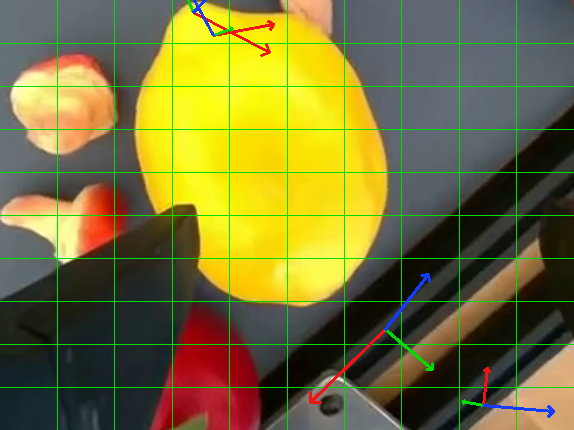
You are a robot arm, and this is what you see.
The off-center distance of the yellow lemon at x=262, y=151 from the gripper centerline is 2.2 cm left.
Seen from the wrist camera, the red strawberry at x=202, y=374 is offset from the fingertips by 4.1 cm left.
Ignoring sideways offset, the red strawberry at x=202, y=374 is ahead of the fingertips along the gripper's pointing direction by 2.3 cm.
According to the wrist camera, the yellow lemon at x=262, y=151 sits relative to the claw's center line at 0.8 cm up.
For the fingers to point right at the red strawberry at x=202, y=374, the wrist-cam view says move down.
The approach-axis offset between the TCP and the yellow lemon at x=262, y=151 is 2.5 cm.
